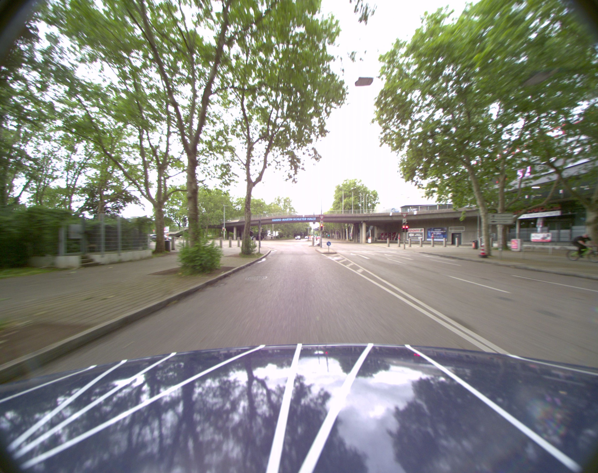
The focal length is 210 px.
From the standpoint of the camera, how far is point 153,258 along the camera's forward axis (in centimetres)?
1485

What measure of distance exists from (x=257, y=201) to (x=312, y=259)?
6292cm

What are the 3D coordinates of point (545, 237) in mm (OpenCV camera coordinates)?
(27666, -151, 23670)

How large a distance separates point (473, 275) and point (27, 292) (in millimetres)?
16573

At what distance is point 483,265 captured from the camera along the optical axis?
45.6 ft

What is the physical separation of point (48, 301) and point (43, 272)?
20.3ft

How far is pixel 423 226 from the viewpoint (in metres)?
43.6

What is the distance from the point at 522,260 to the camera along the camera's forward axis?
14.4 meters

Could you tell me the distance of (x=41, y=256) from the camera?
32.0 ft

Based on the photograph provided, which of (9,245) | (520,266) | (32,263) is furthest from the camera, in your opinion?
(520,266)

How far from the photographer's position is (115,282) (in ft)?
25.3

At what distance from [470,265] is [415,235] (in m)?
34.2

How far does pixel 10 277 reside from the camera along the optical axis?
26.5 feet

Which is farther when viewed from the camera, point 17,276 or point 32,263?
point 32,263

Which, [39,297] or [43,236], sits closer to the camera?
[39,297]

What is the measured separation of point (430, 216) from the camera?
3837 centimetres

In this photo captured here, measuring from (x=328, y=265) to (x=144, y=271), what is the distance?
31.0ft

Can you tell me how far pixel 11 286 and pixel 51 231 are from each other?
3543 millimetres

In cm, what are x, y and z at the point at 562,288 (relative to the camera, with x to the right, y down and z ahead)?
(943, 178, 756)

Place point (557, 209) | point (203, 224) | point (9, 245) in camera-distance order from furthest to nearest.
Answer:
point (203, 224)
point (557, 209)
point (9, 245)

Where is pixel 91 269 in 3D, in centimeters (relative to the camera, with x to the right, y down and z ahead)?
(-1010, 150, 1019)

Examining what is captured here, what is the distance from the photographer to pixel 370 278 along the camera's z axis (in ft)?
28.5

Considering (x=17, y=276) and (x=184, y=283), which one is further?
(x=17, y=276)
